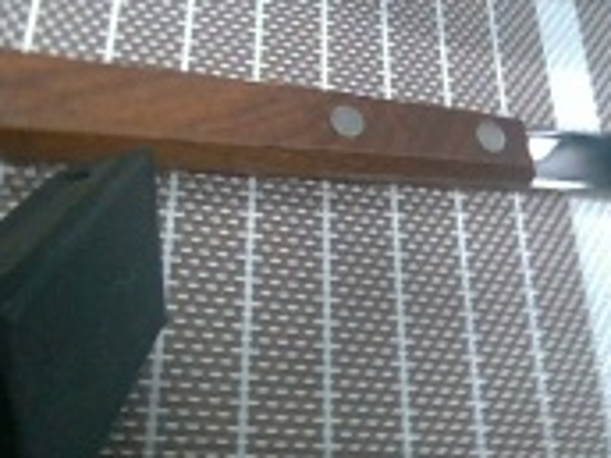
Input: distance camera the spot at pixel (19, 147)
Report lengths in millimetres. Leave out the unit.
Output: 115
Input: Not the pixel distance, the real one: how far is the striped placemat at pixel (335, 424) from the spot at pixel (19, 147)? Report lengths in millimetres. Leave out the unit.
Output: 62
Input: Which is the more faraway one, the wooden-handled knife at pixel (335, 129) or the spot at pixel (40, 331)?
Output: wooden-handled knife at pixel (335, 129)
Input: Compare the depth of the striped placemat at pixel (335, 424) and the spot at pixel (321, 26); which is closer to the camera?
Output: striped placemat at pixel (335, 424)
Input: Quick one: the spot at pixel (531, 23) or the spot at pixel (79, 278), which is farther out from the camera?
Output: spot at pixel (531, 23)
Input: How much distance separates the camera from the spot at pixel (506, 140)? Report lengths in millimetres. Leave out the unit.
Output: 137
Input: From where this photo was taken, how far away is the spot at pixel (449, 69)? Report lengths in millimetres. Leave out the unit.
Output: 154
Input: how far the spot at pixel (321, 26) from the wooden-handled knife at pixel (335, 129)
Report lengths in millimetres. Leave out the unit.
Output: 32
